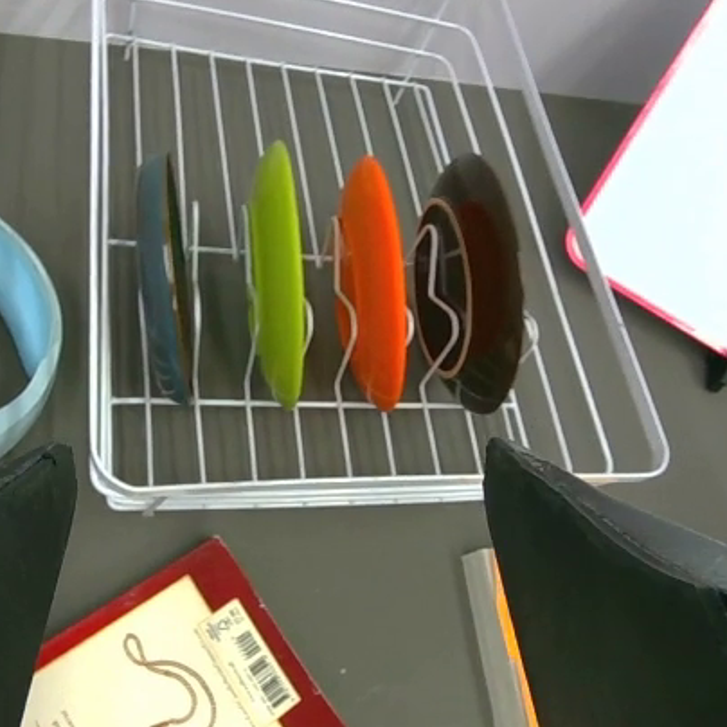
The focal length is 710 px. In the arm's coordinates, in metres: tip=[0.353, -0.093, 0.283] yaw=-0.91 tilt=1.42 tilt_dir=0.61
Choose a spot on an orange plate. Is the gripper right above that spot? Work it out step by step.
Orange plate: at (373, 285)
Going straight down, the gripper lands at: (134, 648)
Gap right in the picture ≈ 0.088 m
Gap up in the picture ≈ 0.157 m
Picture right, in the arm's axes = (cos(yaw), sin(yaw)) = (cos(-0.91), sin(-0.91)) = (0.614, -0.790)
Picture up, in the arm's axes = (-sin(yaw), cos(yaw)) = (0.790, 0.614)
Move = gap right * picture right + gap up * picture up = 0.088 * (0.614, -0.790) + 0.157 * (0.790, 0.614) = (0.178, 0.027) m
Goal = tip + move = (0.353, -0.093) + (0.178, 0.027) = (0.531, -0.066) m
Distance to move = sqrt(0.178^2 + 0.027^2) = 0.180 m
Lined up (within 0.02 m)? 0.180 >= 0.02, so no
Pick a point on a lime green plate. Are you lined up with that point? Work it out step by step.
Lime green plate: at (276, 240)
Going straight down, the gripper lands at: (134, 648)
Gap right in the picture ≈ 0.033 m
Gap up in the picture ≈ 0.162 m
Picture right, in the arm's axes = (cos(yaw), sin(yaw)) = (cos(-0.91), sin(-0.91)) = (0.614, -0.790)
Picture up, in the arm's axes = (-sin(yaw), cos(yaw)) = (0.790, 0.614)
Move = gap right * picture right + gap up * picture up = 0.033 * (0.614, -0.790) + 0.162 * (0.790, 0.614) = (0.148, 0.073) m
Goal = tip + move = (0.353, -0.093) + (0.148, 0.073) = (0.501, -0.020) m
Distance to move = sqrt(0.148^2 + 0.073^2) = 0.165 m
Lined up (within 0.02 m)? 0.165 >= 0.02, so no
